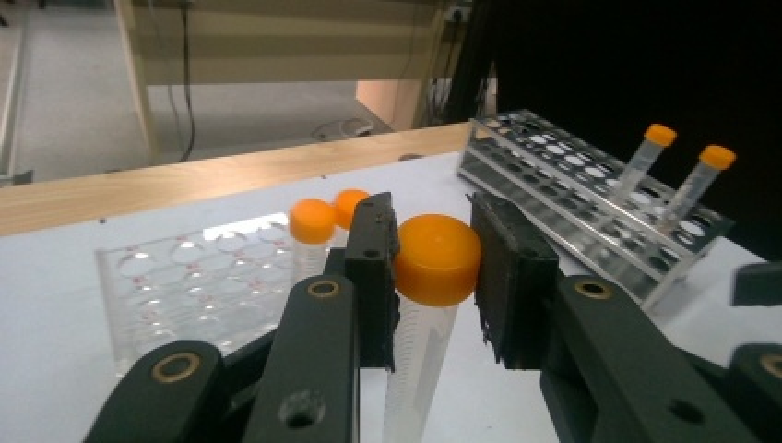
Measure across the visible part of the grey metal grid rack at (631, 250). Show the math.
Real size ≈ 23.9 cm
Edges: (466, 143), (690, 265)
Size in the image = √((690 − 466)² + (265 − 143)²) = 255 px
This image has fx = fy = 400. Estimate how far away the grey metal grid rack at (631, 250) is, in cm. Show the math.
Distance = focal length × real size ÷ size in the image = 400 × 23.9 ÷ 255 = 37.5 cm
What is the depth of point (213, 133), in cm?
180.0
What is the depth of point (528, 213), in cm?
41.5
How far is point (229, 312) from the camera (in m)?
0.19
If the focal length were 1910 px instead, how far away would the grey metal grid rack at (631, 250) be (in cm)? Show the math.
Distance = focal length × real size ÷ size in the image = 1910 × 23.9 ÷ 255 = 179.0 cm
